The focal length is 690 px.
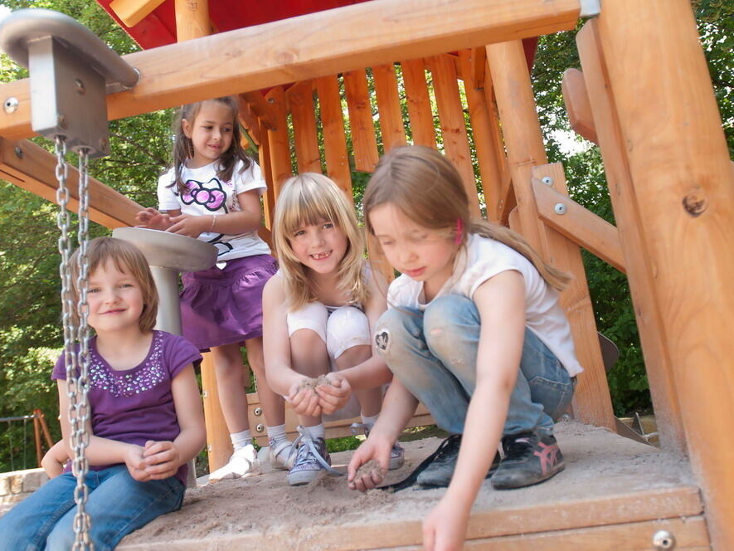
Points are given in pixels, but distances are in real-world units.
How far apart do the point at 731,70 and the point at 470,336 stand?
614 centimetres

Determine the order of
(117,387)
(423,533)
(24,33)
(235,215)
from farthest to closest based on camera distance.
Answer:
(235,215) → (117,387) → (24,33) → (423,533)

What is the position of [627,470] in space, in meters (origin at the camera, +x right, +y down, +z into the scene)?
(0.55, 0.41, 1.44)

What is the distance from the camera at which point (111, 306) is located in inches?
72.8

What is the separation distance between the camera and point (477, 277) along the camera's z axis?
1.53m

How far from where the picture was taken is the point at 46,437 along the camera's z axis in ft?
34.6

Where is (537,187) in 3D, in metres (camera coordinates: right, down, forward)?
(0.62, -0.32, 2.50)

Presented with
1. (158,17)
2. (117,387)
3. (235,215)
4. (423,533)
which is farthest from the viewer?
(158,17)

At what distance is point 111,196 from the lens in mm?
2742

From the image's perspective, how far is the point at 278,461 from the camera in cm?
238

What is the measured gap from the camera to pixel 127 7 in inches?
146

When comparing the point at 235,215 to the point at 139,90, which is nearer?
the point at 139,90

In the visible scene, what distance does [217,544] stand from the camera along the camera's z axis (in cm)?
138

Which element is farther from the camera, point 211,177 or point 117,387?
point 211,177

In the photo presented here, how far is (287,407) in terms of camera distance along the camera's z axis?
10.8 feet

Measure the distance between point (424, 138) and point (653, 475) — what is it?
11.5 feet

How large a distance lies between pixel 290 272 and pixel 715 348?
120 cm

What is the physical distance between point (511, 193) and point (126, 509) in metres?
2.20

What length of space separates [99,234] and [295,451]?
27.3 ft

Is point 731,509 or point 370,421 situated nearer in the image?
point 731,509

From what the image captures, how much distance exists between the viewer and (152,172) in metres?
10.4

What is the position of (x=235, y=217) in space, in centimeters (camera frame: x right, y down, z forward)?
(-50, -22, 264)

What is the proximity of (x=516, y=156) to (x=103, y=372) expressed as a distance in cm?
185
